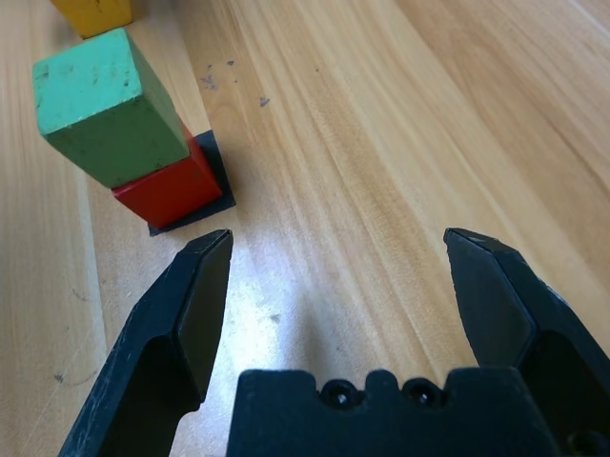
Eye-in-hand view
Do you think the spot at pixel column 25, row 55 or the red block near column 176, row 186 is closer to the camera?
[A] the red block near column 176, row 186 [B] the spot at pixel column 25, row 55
A
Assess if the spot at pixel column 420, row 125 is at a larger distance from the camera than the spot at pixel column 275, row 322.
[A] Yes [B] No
A
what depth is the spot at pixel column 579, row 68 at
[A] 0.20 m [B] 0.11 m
A
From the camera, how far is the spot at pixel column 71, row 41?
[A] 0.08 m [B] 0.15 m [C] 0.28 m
C
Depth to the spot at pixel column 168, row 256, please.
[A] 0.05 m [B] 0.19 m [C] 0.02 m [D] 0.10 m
B
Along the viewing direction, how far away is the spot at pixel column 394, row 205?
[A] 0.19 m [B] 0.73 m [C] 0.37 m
A
